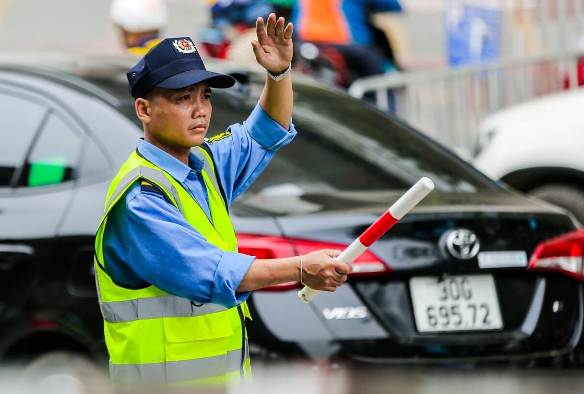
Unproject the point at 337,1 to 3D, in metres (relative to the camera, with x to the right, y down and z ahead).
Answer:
(0.30, -1.31, 18.29)

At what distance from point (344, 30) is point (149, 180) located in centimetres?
1191

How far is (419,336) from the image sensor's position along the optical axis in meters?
8.63

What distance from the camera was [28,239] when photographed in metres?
9.45

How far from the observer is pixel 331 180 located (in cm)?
940

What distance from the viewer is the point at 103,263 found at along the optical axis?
6774 millimetres

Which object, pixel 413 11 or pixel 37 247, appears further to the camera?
pixel 413 11

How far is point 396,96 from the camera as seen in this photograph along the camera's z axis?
16.8 meters

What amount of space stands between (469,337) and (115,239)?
237 cm

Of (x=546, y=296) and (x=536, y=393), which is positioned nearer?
(x=536, y=393)

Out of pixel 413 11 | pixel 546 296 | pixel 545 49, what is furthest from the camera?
pixel 413 11

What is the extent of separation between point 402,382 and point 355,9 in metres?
14.0

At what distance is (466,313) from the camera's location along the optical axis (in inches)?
345

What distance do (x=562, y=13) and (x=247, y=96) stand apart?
11.6 m

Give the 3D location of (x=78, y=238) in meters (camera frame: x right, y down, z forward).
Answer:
(-0.72, 0.14, 9.23)

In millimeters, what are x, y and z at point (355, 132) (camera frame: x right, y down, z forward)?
(233, -237, 10052)

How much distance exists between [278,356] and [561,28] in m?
13.4

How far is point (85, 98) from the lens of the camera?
9.68m

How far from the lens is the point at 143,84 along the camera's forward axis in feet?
22.1

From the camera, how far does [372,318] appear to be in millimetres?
8545

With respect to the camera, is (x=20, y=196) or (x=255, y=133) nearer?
(x=255, y=133)

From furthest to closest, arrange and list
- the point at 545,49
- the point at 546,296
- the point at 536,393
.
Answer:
1. the point at 545,49
2. the point at 546,296
3. the point at 536,393

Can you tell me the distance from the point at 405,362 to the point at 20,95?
2.20 m
